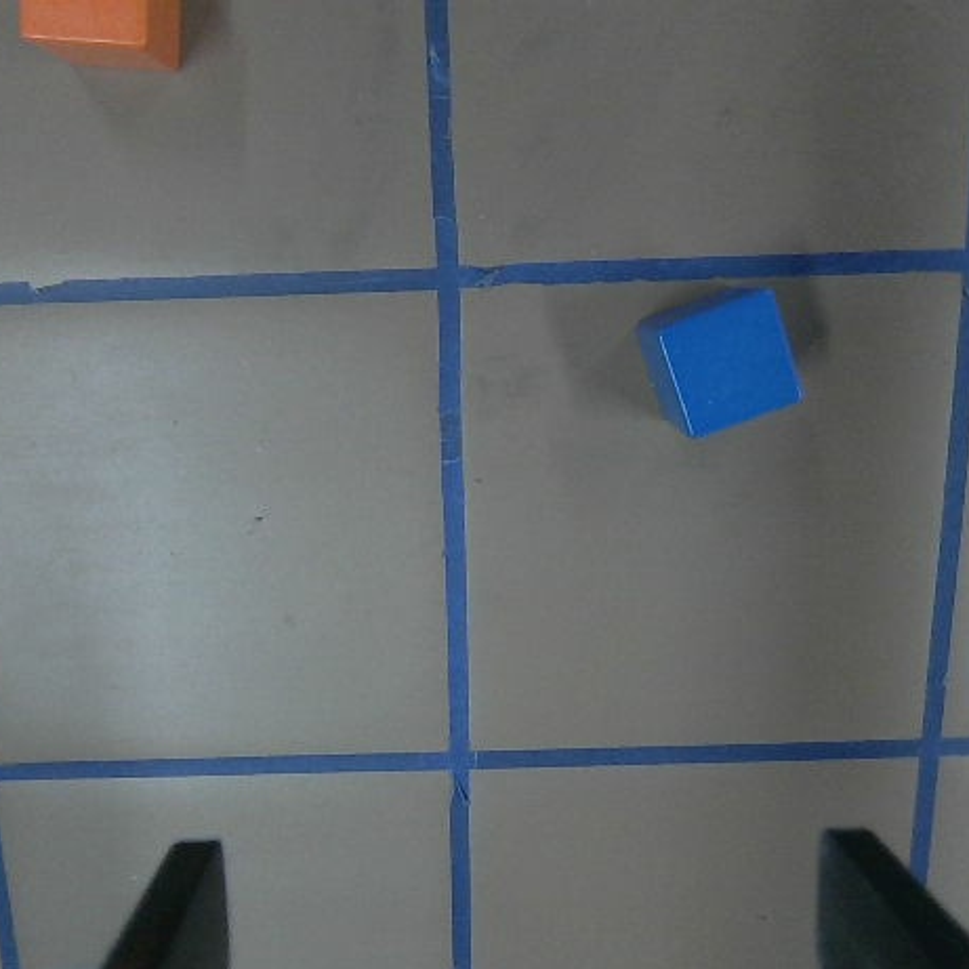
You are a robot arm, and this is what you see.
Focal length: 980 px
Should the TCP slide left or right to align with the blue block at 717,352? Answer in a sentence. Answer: Compared with the jaws, the blue block at 717,352 is off to the right.
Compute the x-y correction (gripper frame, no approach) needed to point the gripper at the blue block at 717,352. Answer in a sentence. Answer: Aligning the claw with the blue block at 717,352 in the end effector's frame takes 9.9 centimetres right and 9.3 centimetres up.
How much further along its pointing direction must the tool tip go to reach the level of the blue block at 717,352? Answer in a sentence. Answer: The blue block at 717,352 lies ahead of the gripper tips, along the gripper axis, by 25.1 centimetres.
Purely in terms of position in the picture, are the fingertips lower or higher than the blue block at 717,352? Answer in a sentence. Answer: The fingertips are lower in the picture.
